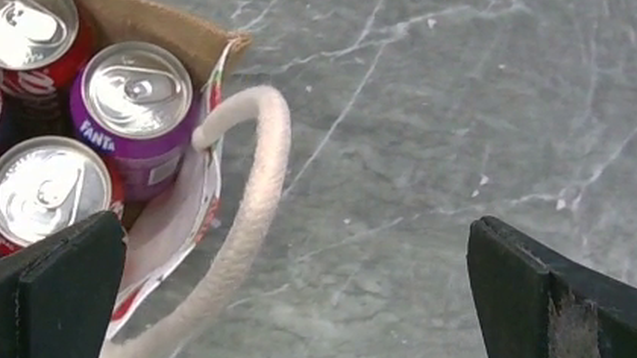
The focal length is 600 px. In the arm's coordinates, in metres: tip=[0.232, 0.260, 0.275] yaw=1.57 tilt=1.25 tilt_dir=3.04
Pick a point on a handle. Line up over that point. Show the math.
Handle: at (257, 216)
Where the gripper would land: (192, 313)
Offset right in the picture ≈ -0.010 m (measured parallel to the ground, though from here the point appears right of the landing spot)
Offset up in the picture ≈ 0.004 m
Picture right, in the arm's axes = (cos(yaw), sin(yaw)) = (cos(1.57), sin(1.57)) = (0.001, 1.000)
Picture up, in the arm's axes = (-sin(yaw), cos(yaw)) = (-1.000, 0.001)
Move = offset right * picture right + offset up * picture up = -0.010 * (0.001, 1.000) + 0.004 * (-1.000, 0.001) = (-0.004, -0.010) m
New position = tip + move = (0.232, 0.260) + (-0.004, -0.010) = (0.228, 0.250) m
Length of the move = sqrt((-0.004)^2 + (-0.010)^2) = 0.011 m
Lined up before moving (within 0.02 m)? 0.011 < 0.02, so yes
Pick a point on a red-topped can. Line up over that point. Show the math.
Red-topped can: at (21, 23)
Where the gripper would land: (192, 313)
Offset right in the picture ≈ -0.106 m
Offset up in the picture ≈ 0.125 m
Picture right, in the arm's axes = (cos(yaw), sin(yaw)) = (cos(1.57), sin(1.57)) = (0.001, 1.000)
Picture up, in the arm's axes = (-sin(yaw), cos(yaw)) = (-1.000, 0.001)
Move = offset right * picture right + offset up * picture up = -0.106 * (0.001, 1.000) + 0.125 * (-1.000, 0.001) = (-0.125, -0.106) m
New position = tip + move = (0.232, 0.260) + (-0.125, -0.106) = (0.107, 0.154) m
Length of the move = sqrt((-0.125)^2 + (-0.106)^2) = 0.164 m
Lined up before moving (within 0.02 m)? 0.164 >= 0.02, so no
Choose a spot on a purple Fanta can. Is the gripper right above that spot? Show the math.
Purple Fanta can: at (132, 113)
Where the gripper would land: (192, 313)
Offset right in the picture ≈ -0.049 m
Offset up in the picture ≈ 0.086 m
Picture right, in the arm's axes = (cos(yaw), sin(yaw)) = (cos(1.57), sin(1.57)) = (0.001, 1.000)
Picture up, in the arm's axes = (-sin(yaw), cos(yaw)) = (-1.000, 0.001)
Move = offset right * picture right + offset up * picture up = -0.049 * (0.001, 1.000) + 0.086 * (-1.000, 0.001) = (-0.086, -0.049) m
New position = tip + move = (0.232, 0.260) + (-0.086, -0.049) = (0.146, 0.211) m
Length of the move = sqrt((-0.086)^2 + (-0.049)^2) = 0.099 m
Lined up (within 0.02 m)? 0.099 >= 0.02, so no
